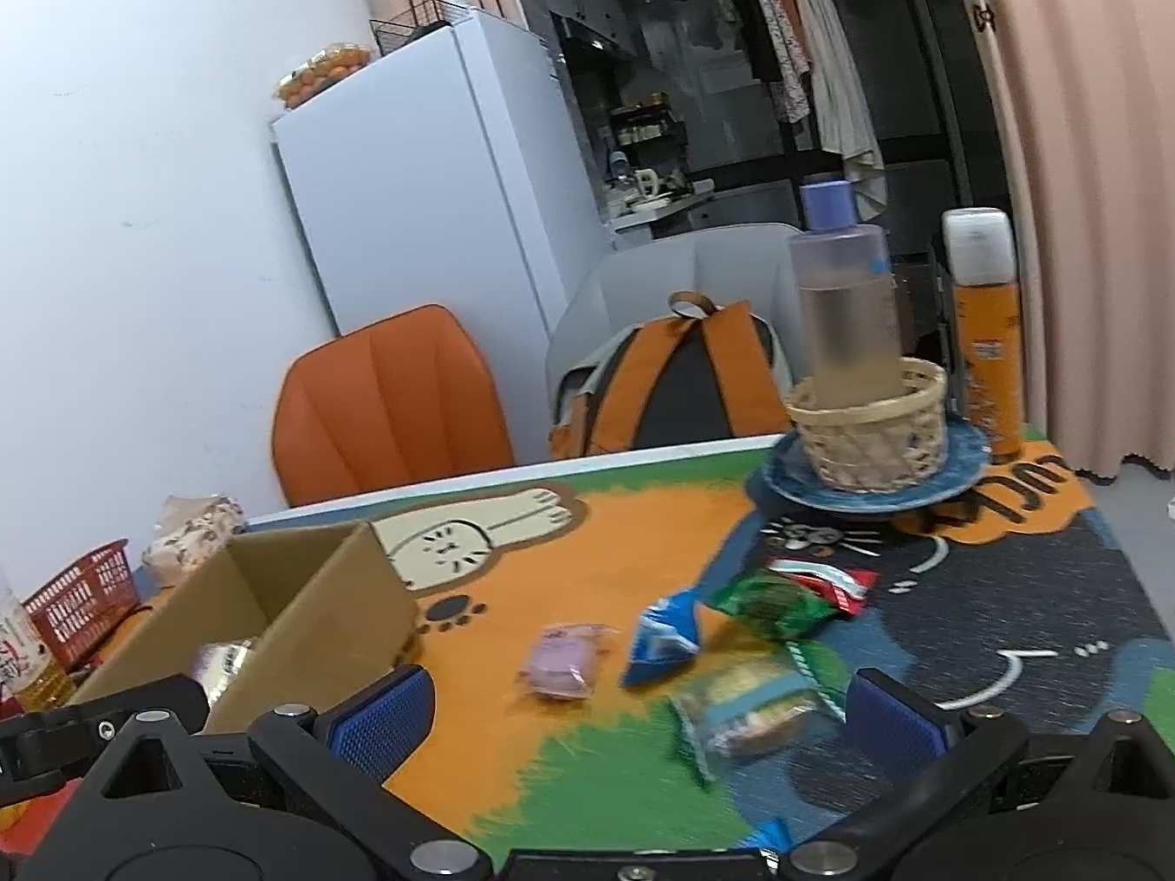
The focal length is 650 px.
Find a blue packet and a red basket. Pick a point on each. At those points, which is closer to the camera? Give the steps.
Blue packet: pixel (662, 631), depth ~ 32.8 cm
Red basket: pixel (85, 597), depth ~ 57.8 cm
Depths: 32.8 < 57.8
Closer to the camera: blue packet
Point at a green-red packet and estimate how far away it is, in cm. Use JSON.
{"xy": [782, 597], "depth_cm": 32.9}
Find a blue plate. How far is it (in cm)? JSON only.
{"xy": [955, 472], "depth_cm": 38.8}
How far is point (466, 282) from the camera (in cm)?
119.3
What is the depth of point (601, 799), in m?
0.28
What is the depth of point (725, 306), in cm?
90.2
